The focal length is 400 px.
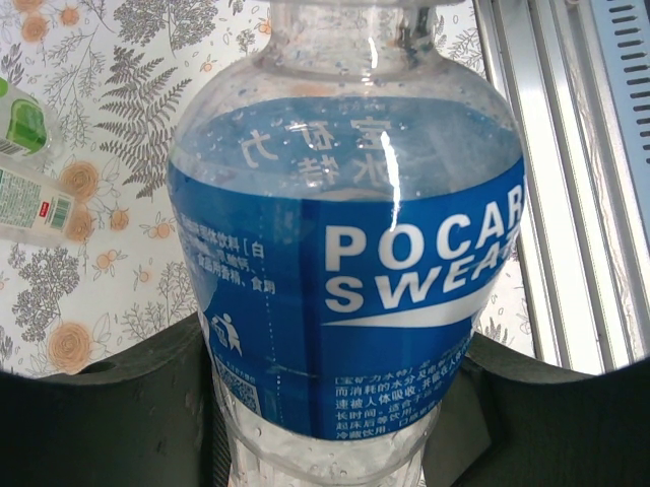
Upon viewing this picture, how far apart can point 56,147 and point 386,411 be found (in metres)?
0.42

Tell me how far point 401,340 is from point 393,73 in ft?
0.14

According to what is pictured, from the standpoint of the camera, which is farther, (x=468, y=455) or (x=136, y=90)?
(x=136, y=90)

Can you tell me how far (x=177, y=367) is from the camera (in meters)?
0.08

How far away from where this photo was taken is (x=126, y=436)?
2.33 inches

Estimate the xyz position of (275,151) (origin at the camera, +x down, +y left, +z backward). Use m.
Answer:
(-0.013, 0.007, -0.057)

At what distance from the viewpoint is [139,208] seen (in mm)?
352

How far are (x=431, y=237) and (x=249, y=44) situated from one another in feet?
1.21

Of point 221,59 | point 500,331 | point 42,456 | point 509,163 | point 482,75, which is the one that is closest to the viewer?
point 42,456

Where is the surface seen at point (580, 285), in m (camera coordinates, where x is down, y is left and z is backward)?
(0.031, -0.196, -0.299)

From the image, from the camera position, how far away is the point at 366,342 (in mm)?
59

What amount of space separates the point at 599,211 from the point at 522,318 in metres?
0.10

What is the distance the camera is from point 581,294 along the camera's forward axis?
0.30m

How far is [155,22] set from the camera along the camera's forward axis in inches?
14.96

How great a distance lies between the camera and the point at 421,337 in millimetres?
62

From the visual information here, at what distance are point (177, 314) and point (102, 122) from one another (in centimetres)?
19.7

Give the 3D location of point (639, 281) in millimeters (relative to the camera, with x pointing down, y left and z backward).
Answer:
(28, -238, -294)

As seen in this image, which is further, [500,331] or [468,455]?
[500,331]

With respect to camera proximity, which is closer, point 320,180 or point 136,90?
point 320,180

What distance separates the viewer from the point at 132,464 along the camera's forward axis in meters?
0.06

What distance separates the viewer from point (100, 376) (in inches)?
2.58

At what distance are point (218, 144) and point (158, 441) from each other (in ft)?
0.17

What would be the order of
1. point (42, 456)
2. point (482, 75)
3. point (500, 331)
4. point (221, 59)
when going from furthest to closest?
point (221, 59), point (482, 75), point (500, 331), point (42, 456)
